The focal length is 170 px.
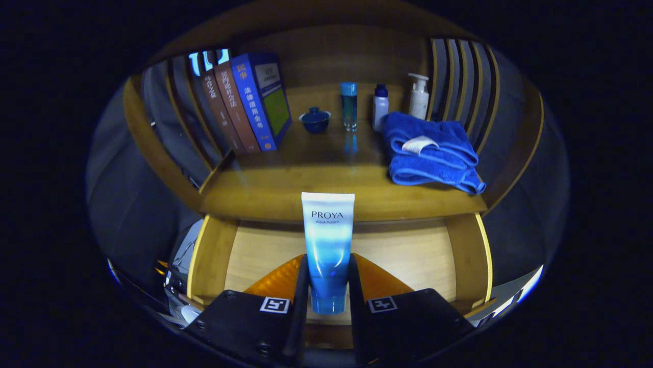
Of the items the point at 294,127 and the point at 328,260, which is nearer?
the point at 328,260

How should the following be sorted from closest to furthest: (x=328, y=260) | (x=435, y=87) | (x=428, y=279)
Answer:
(x=328, y=260) → (x=428, y=279) → (x=435, y=87)

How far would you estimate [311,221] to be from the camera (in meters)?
0.130

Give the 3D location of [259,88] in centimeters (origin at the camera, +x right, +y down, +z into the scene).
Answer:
(-13.2, -22.3, 23.9)

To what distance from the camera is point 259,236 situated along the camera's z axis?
327 millimetres

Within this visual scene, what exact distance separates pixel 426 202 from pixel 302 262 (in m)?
0.190

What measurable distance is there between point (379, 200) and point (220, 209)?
25.7cm

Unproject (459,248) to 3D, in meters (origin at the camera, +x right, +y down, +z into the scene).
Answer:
(0.256, 0.129, 0.235)

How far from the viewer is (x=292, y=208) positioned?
23.4cm

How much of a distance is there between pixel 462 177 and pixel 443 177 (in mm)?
38

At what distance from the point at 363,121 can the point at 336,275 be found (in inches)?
16.59

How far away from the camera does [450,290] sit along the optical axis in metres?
0.203

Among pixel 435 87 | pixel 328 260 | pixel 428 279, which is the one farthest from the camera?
pixel 435 87

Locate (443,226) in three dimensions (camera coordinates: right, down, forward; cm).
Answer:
(25.0, 8.8, 29.8)

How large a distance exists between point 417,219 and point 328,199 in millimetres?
143

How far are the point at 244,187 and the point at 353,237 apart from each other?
0.232 metres

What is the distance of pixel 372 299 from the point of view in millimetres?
64

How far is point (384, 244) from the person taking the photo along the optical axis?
0.295 metres

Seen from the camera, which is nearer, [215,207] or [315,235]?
[315,235]

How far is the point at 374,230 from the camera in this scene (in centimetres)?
31.5

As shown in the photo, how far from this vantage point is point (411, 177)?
0.235 meters

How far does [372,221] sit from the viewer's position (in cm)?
20.7
